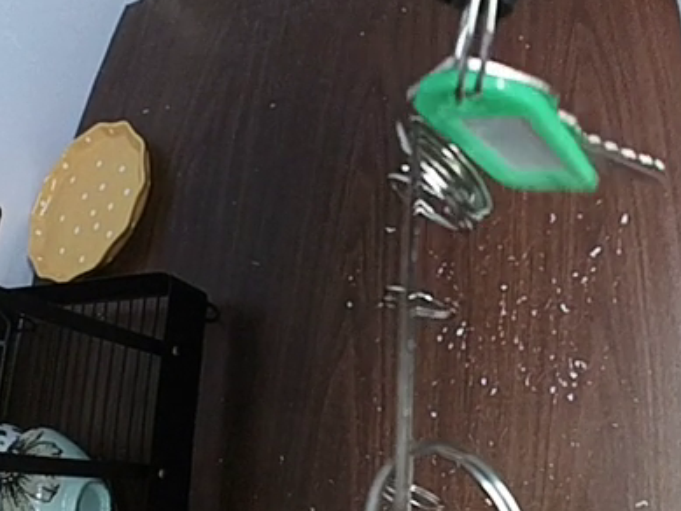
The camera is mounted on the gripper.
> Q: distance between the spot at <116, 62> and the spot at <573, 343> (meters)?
Roughly 0.666 meters.
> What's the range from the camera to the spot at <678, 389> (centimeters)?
It's roughly 33.1 centimeters from the lens.
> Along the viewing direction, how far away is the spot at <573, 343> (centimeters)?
The depth is 37.2 centimeters.
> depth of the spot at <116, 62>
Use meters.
0.731 meters, roughly.
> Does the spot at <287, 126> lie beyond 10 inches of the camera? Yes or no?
yes
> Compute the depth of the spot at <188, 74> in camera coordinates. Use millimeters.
Looks like 648 millimeters.
